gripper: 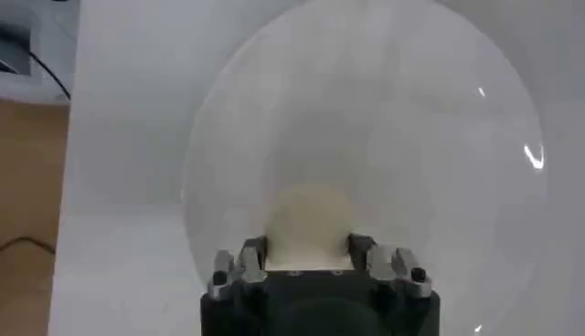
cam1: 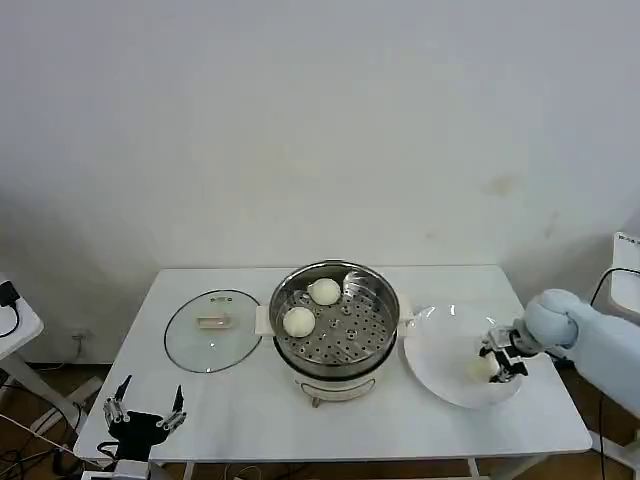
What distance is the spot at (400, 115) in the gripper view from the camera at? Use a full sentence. The camera is separated from the spot at (400, 115) in the gripper view by 25.5 cm.
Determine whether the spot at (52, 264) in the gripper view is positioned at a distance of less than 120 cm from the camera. Yes.
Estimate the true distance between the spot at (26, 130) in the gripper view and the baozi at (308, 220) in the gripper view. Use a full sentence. The actual distance between the spot at (26, 130) in the gripper view and the baozi at (308, 220) in the gripper view is close to 102.9 cm.
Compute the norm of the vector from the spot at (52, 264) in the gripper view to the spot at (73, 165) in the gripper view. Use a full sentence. distance from the spot at (52, 264) in the gripper view to the spot at (73, 165) in the gripper view is roughly 91.3 cm
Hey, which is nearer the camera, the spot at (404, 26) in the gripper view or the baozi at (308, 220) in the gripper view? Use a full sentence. Of the spot at (404, 26) in the gripper view and the baozi at (308, 220) in the gripper view, nearest the camera position is the baozi at (308, 220) in the gripper view.
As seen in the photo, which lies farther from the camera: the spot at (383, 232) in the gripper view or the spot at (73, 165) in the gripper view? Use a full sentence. For the spot at (383, 232) in the gripper view versus the spot at (73, 165) in the gripper view, the deeper object is the spot at (383, 232) in the gripper view.
